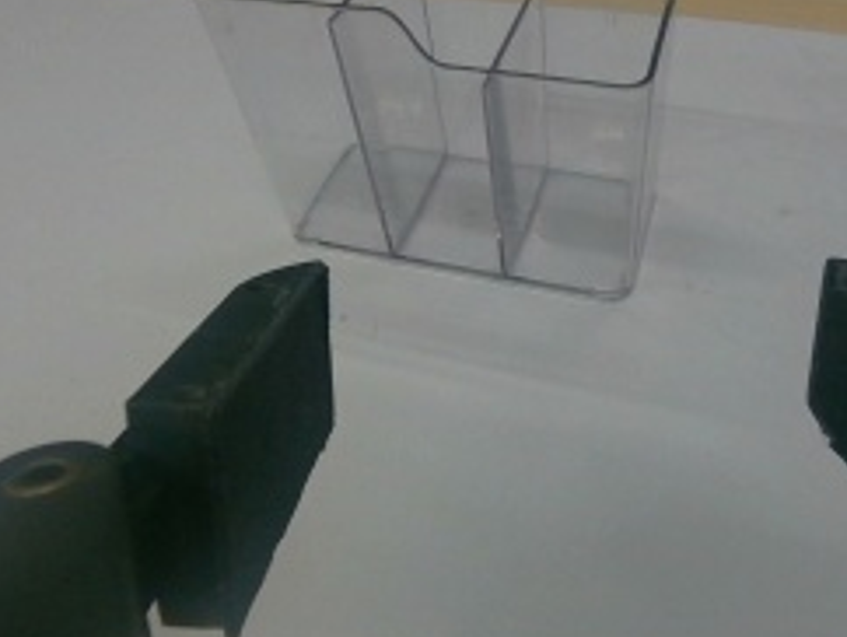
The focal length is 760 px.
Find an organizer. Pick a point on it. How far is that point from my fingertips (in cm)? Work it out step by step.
Where the fingertips would meet: at (563, 309), depth ≈ 11.2 cm
Organizer: at (533, 29), depth ≈ 23.9 cm
Ahead = object depth - fingertip depth = 23.9 - 11.2 = 12.7 cm
Right of the fingertips ≈ 0.1 cm
Down from the fingertips ≈ -8.0 cm
Straight-line distance = sqrt(ahead^2 + right^2 + down^2) = sqrt(12.7^2 + 0.1^2 + (-8.0)^2) = 15.0 cm
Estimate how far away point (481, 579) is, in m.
0.197
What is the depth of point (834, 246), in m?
0.264
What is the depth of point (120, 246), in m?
0.288
